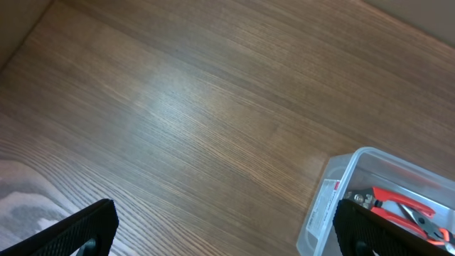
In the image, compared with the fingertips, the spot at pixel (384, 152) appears higher.
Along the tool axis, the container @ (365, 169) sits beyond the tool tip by 239 millimetres.
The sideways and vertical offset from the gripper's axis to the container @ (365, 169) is 227 millimetres right and 154 millimetres down.
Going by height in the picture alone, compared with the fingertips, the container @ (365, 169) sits higher.
